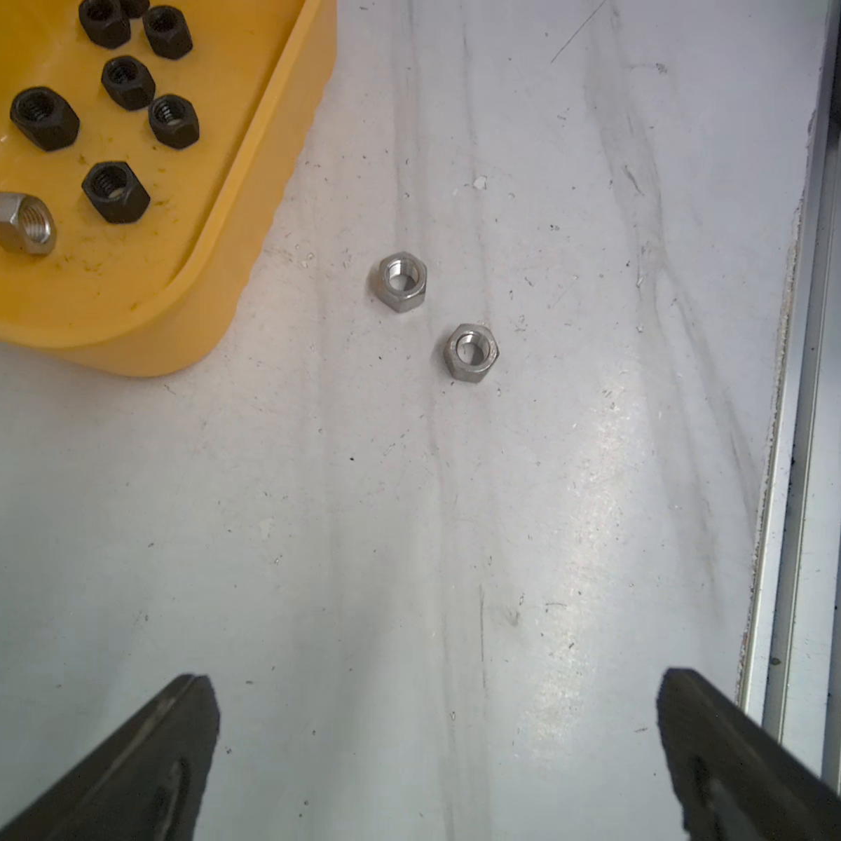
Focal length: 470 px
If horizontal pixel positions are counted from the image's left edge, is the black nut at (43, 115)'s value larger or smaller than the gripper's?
smaller
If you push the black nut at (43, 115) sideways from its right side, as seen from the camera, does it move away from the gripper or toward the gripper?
away from the gripper
